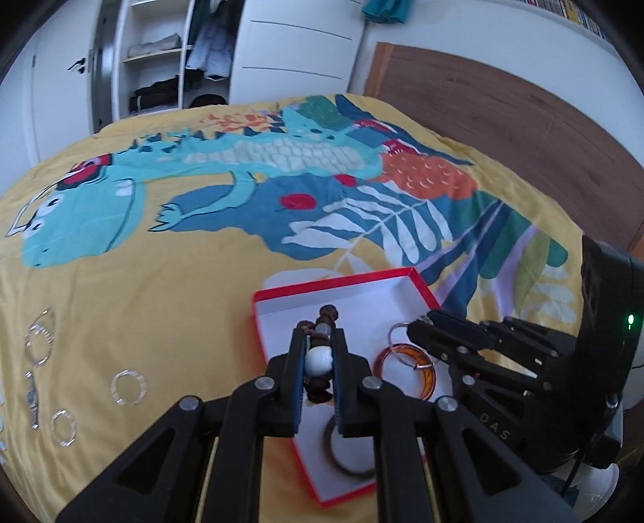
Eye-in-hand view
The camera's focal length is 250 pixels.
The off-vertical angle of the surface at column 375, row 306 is 87 degrees.
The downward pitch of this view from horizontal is 45 degrees.
